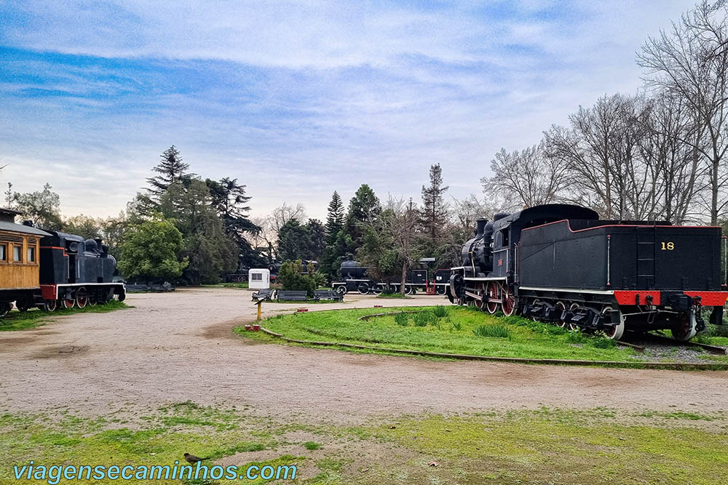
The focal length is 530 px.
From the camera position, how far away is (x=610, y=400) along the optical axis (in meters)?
7.17

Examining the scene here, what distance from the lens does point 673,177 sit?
80.5ft

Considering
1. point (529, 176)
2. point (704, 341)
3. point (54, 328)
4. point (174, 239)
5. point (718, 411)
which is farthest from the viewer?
point (174, 239)

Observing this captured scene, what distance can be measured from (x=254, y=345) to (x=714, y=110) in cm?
1985

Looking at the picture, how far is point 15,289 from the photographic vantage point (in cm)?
2000

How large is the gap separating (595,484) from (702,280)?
10.2m

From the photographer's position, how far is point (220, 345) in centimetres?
1258

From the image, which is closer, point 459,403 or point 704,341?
point 459,403

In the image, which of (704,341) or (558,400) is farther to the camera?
(704,341)

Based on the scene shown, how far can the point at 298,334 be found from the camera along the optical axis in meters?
14.0

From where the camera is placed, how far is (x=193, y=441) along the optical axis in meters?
5.11

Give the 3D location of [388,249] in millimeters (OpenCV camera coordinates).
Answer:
(2073, 619, 44812)

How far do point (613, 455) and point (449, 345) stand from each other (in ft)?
22.8

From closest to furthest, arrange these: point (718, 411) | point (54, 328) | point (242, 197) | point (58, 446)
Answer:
point (58, 446), point (718, 411), point (54, 328), point (242, 197)

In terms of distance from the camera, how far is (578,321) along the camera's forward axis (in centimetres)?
1389

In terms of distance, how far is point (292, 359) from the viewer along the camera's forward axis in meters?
10.4

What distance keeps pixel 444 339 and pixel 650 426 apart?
6.99 meters

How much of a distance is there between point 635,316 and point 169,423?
11.6 m

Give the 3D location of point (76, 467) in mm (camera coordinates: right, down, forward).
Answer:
(-2406, 1885, 4418)

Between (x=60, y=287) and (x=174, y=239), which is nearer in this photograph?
(x=60, y=287)

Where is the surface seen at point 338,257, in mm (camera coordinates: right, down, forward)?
(-2928, 1697, 61469)

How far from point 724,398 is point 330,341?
789 cm

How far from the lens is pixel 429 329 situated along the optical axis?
1591cm
